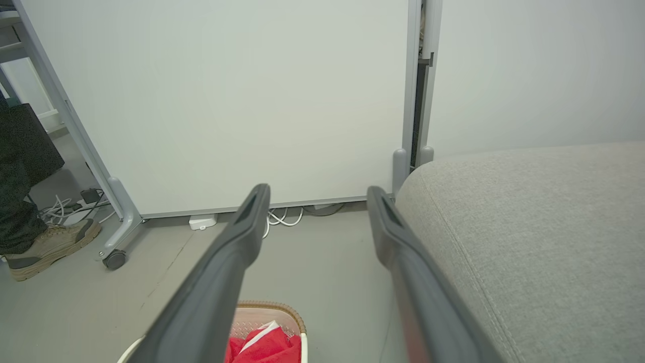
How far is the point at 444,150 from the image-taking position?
2.422 ft

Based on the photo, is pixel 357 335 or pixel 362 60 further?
pixel 362 60

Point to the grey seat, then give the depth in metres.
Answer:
(534,227), 0.261 metres

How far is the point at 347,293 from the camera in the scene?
0.614m

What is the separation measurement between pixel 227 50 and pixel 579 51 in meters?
0.894

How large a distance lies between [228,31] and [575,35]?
2.799 ft

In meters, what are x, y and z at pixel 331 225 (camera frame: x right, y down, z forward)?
(0.038, 0.154, 0.844)

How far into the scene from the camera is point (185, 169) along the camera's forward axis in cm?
78.6

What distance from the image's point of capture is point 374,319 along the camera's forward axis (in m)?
0.550

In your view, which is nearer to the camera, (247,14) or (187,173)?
(247,14)

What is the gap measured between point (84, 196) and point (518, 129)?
1.753m

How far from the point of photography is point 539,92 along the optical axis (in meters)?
0.635

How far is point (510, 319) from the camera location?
202mm

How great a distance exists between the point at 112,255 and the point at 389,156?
0.925 meters

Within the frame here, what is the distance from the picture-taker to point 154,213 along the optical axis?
0.884 metres

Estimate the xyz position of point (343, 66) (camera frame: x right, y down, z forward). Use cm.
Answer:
(5.9, -29.2, 62.4)

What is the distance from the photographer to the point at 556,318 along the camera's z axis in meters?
0.186

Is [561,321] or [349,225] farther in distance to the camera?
[349,225]
